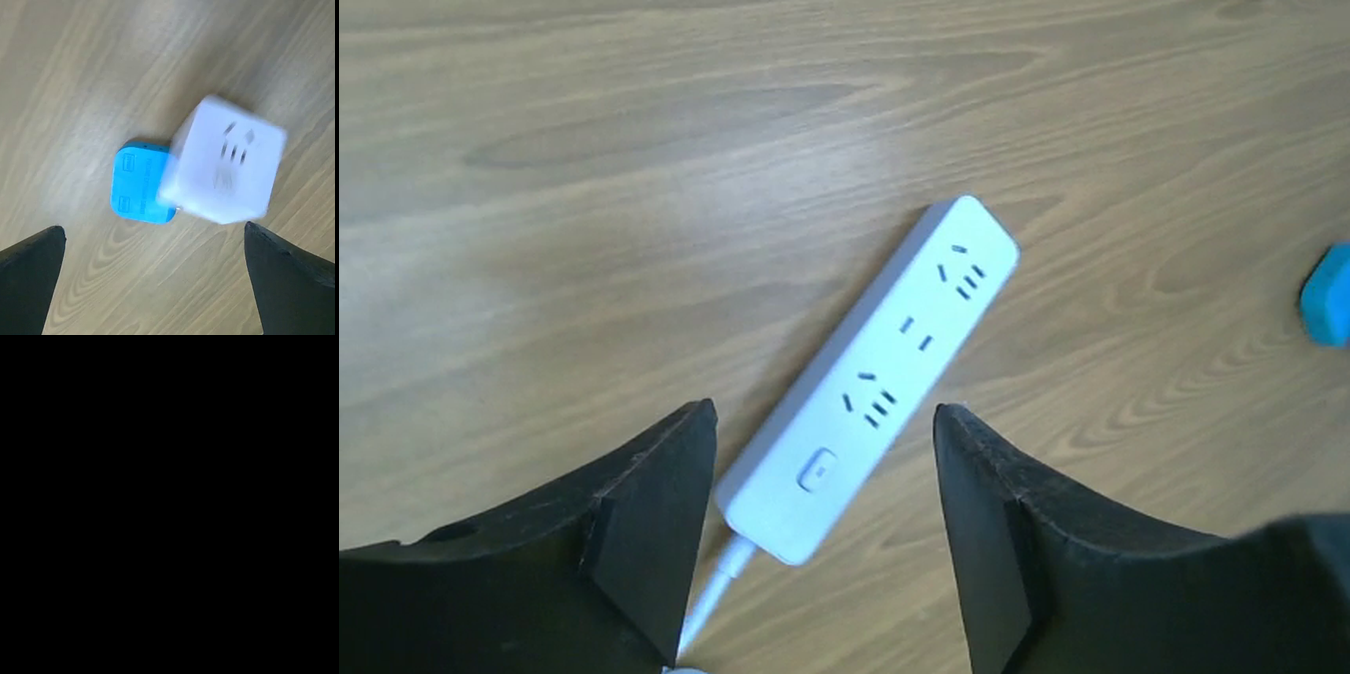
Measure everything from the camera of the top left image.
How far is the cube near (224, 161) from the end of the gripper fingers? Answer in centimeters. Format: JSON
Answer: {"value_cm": 6.7}
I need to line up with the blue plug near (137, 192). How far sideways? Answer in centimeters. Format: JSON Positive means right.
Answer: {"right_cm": -1.7}
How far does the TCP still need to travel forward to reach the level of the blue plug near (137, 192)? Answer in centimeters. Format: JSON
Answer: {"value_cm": 8.7}
